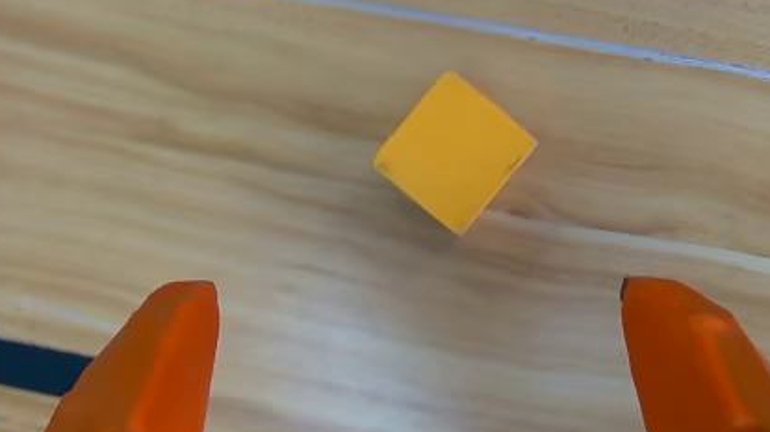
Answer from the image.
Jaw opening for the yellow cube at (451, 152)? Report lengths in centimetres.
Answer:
Approximately 3.8 centimetres
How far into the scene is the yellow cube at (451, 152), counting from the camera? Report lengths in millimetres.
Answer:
Approximately 236 millimetres
